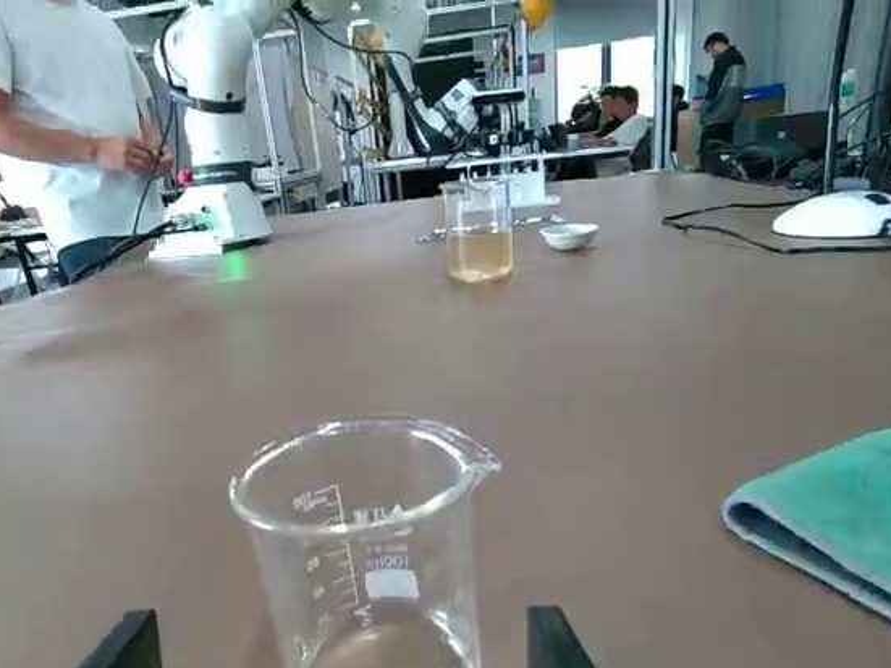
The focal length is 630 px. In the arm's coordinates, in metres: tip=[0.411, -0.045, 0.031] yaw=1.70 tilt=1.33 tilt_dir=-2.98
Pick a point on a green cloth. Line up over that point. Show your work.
Green cloth: at (833, 508)
Spot straight below the gripper: (349, 610)
Error right in the image ≈ 0.161 m
Error up in the image ≈ 0.060 m
Image right, in the arm's axes = (cos(yaw), sin(yaw)) = (cos(1.70), sin(1.70)) = (-0.129, 0.992)
Image up, in the arm's axes = (-sin(yaw), cos(yaw)) = (-0.992, -0.129)
Move = error right * image right + error up * image up = 0.161 * (-0.129, 0.992) + 0.060 * (-0.992, -0.129) = (-0.080, 0.152) m
Target = tip + move = (0.411, -0.045) + (-0.080, 0.152) = (0.331, 0.107) m
Length of the move = sqrt((-0.080)^2 + 0.152^2) = 0.172 m
Lined up before the move (within 0.02 m)? 0.172 >= 0.02, so no
